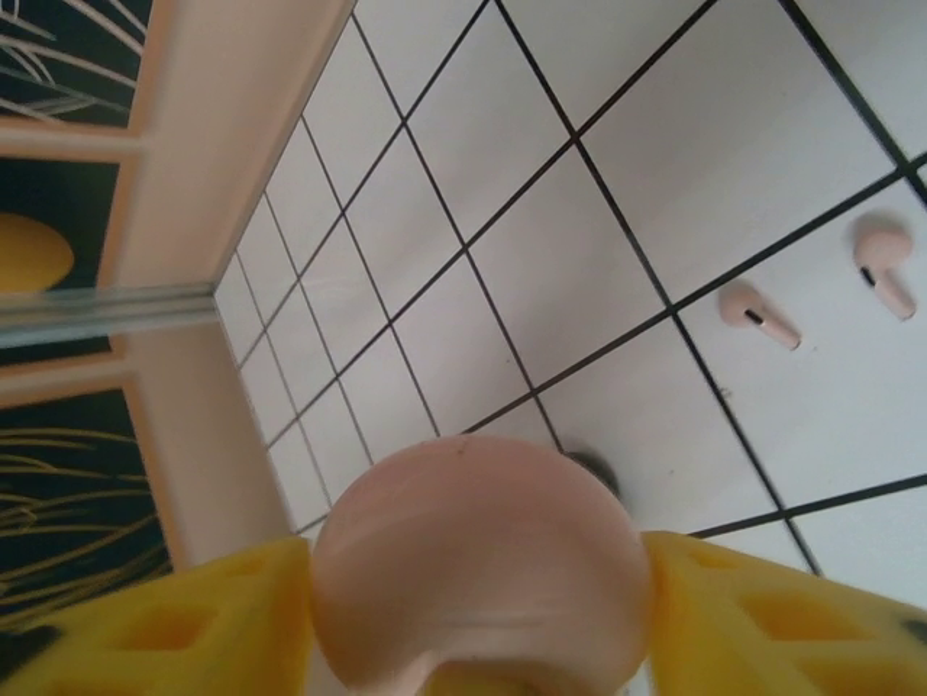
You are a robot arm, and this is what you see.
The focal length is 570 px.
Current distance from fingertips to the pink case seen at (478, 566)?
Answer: 0.016 m
